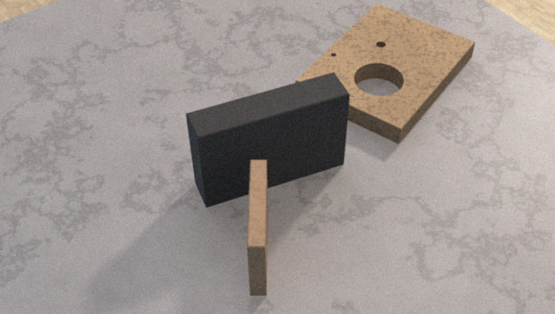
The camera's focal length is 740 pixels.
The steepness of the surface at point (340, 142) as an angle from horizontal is 90 degrees.
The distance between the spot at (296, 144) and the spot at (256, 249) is 0.108 meters.
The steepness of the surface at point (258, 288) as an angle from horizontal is 90 degrees.
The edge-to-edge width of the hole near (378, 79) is 0.042 meters.
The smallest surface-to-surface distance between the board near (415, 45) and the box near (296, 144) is 0.031 meters.
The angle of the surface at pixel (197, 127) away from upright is 89 degrees.
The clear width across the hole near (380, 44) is 0.009 meters.
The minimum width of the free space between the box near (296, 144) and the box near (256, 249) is 0.015 meters.
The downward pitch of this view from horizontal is 47 degrees.
